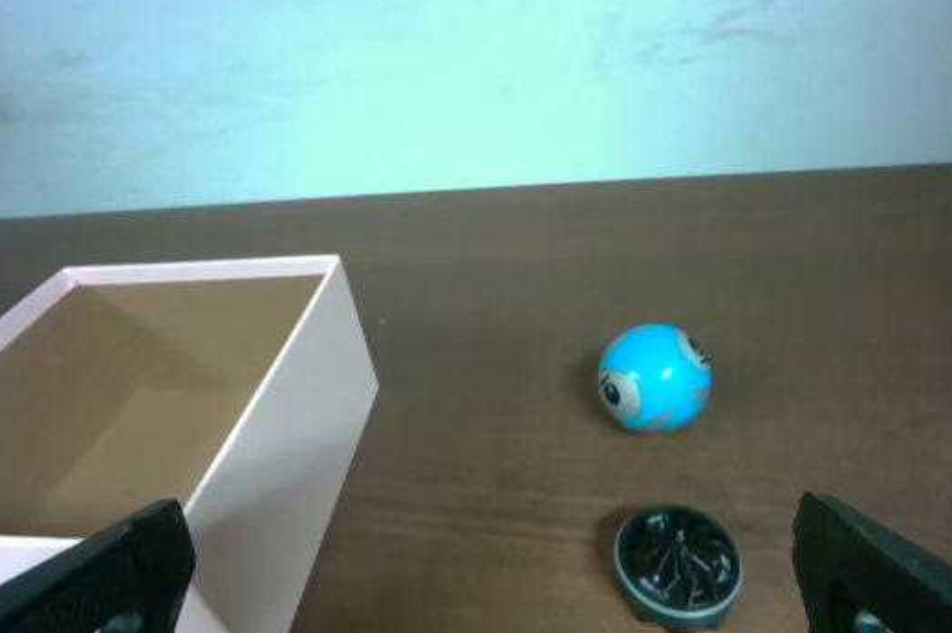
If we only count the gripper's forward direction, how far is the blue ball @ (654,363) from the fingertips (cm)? 20.0 centimeters
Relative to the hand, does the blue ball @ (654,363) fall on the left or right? Right
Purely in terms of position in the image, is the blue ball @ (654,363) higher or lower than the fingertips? Higher
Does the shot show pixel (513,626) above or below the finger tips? Below
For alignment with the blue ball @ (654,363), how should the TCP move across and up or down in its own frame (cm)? 9.1 centimeters to the right, 8.0 centimeters down
